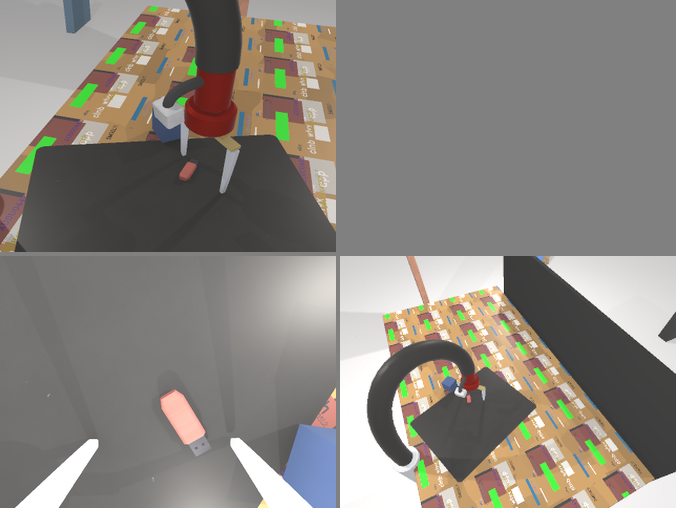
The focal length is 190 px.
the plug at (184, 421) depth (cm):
12.1
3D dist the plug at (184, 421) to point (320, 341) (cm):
10.1
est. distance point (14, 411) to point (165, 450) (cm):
10.3
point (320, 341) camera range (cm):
12.3
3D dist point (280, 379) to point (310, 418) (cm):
3.7
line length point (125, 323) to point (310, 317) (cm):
11.5
